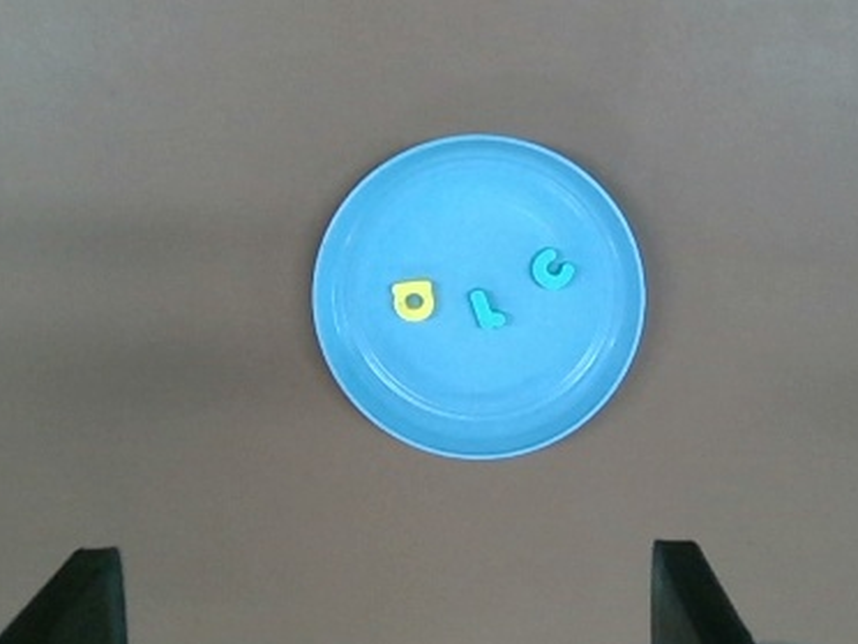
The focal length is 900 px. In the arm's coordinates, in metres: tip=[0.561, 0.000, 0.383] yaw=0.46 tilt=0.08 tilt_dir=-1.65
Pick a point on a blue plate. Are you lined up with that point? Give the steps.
Blue plate: at (480, 296)
Going straight down, the gripper lands at: (459, 229)
Gap right in the image ≈ 0.013 m
Gap up in the image ≈ -0.042 m
Image right, in the arm's axes = (cos(yaw), sin(yaw)) = (cos(0.46), sin(0.46)) = (0.896, 0.444)
Image up, in the arm's axes = (-sin(yaw), cos(yaw)) = (-0.444, 0.896)
Move = gap right × image right + gap up × image up = 0.013 × (0.896, 0.444) + (-0.042) × (-0.444, 0.896) = (0.030, -0.032) m
New position = tip + move = (0.561, 0.000) + (0.030, -0.032) = (0.591, -0.032) m
Length of the move = √(0.030² + (-0.032)²) = 0.044 m
Lined up (within 0.02 m)? 0.044 ≥ 0.02, so no
